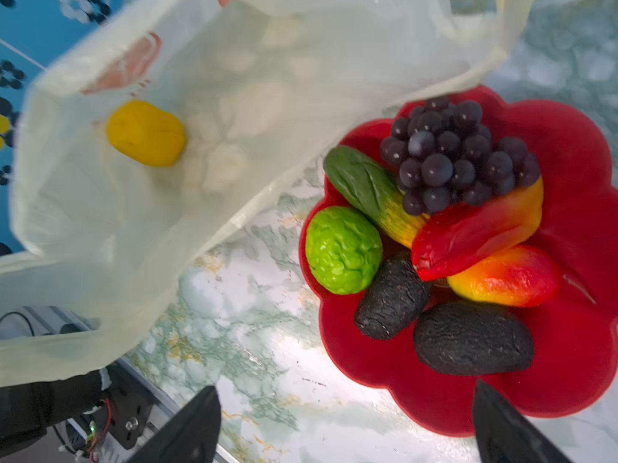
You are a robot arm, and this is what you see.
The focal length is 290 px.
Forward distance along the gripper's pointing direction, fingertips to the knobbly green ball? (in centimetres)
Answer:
12.7 cm ahead.
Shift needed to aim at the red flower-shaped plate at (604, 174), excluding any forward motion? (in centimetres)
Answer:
The move is 17.8 cm right and 3.5 cm up.
